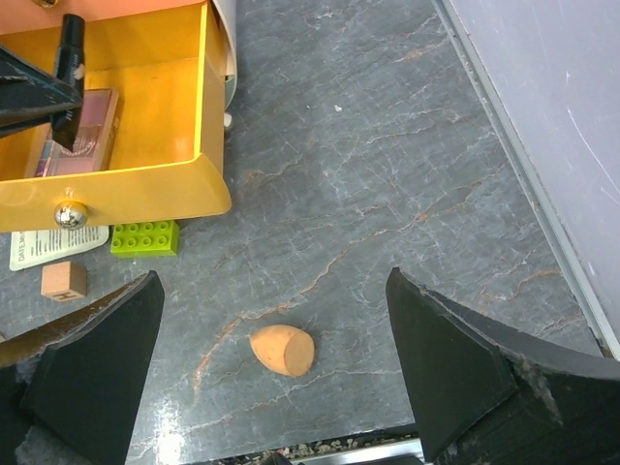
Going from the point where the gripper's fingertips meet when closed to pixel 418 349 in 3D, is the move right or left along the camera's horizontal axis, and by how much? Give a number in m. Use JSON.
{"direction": "right", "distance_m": 0.043}

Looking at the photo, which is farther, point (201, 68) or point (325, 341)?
point (325, 341)

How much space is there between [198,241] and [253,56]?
25.0cm

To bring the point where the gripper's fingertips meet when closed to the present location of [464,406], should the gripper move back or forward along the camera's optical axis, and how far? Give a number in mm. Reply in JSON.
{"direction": "back", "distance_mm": 58}

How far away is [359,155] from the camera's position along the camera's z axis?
447 millimetres

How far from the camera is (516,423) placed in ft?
0.235

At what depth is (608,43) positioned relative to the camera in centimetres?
34.4

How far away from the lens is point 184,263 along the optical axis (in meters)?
0.413

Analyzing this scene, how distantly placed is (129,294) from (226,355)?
27.9cm

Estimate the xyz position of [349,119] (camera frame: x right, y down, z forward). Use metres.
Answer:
(0.042, -0.124, 0.467)

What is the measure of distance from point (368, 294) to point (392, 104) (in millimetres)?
218

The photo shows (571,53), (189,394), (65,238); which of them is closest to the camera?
(189,394)

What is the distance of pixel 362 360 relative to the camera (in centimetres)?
36.6

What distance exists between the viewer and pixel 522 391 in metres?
0.070

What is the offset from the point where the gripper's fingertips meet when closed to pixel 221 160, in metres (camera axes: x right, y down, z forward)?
(-0.055, -0.073, 0.170)

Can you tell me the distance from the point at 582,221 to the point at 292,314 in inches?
11.49

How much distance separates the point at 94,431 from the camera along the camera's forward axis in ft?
0.297

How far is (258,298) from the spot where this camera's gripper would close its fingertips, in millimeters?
252

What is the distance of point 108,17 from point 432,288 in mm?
350

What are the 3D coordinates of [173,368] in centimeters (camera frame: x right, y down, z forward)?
(-12.5, 12.5, 37.3)

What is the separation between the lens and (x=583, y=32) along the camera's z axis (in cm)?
36.7

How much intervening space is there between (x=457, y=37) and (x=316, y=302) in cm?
36.2

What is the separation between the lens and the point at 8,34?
318mm

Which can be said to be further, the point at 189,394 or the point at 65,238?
the point at 65,238

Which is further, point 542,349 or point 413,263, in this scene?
point 413,263

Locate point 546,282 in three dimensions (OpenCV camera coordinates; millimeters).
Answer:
(207, 44, 382)

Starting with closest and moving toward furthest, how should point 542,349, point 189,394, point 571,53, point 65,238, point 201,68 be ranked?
1. point 542,349
2. point 201,68
3. point 189,394
4. point 571,53
5. point 65,238
